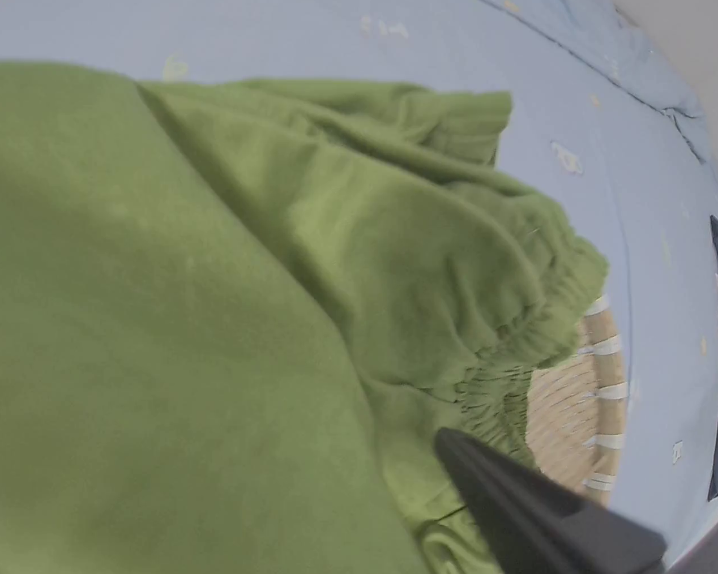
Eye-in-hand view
1. How far is the spot at (x=205, y=51) from where the picture was taken in cm? Answer in a sentence.
The depth is 17.7cm.
2. Estimate the true distance between the spot at (x=568, y=294) and the spot at (x=525, y=279). [cm] Tell me briefly.
Just about 3.4cm.
3. Relative to the camera, is the spot at (x=565, y=151) farther off than the spot at (x=199, y=54)?
Yes.
4. Compare the depth of the spot at (x=256, y=28) and the spot at (x=505, y=240). Which is farther? Tell me briefly.
Looks like the spot at (x=256, y=28).
5. How far off is the spot at (x=505, y=240) from the spot at (x=565, y=151) in cm? Answer in a sentence.
The distance is about 27.5cm.
6. What's the distance from my viewpoint to the spot at (x=568, y=294) in cm? Tell me briefly.
Around 11.2cm.
